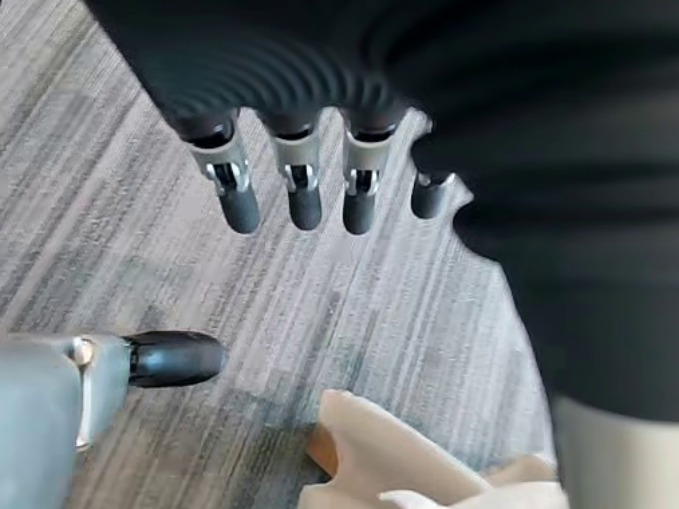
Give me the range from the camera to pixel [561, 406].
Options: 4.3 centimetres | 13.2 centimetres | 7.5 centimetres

7.5 centimetres

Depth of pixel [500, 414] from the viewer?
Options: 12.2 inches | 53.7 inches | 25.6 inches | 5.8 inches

25.6 inches

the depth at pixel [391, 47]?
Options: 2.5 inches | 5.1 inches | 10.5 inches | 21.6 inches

2.5 inches

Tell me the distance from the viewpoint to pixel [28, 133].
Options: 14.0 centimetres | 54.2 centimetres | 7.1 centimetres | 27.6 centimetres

54.2 centimetres

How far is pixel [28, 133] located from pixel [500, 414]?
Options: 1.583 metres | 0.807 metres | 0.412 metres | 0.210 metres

0.807 metres

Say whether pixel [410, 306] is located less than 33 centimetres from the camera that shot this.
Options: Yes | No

No

